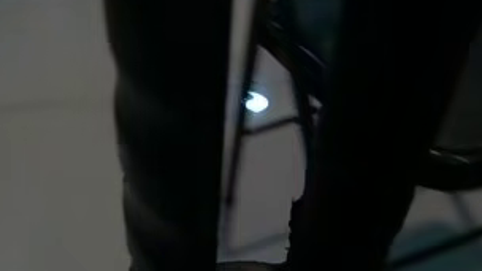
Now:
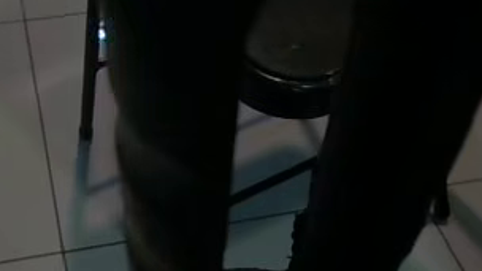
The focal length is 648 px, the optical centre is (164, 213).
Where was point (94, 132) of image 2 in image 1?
[236, 198]
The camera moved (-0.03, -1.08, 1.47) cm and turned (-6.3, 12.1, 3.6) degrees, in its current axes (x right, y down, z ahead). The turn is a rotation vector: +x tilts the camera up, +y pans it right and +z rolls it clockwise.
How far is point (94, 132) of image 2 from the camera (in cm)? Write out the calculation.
Match in image 1: (236, 198)
Lens distortion: small
Without the rotation = (236, 198) rotated by (6.3, -12.1, -3.6) degrees = (95, 126)
Parallax in y = 126 - 132 = -6 px, too small to triangulate
Depth by eye ≈ 104.8 cm
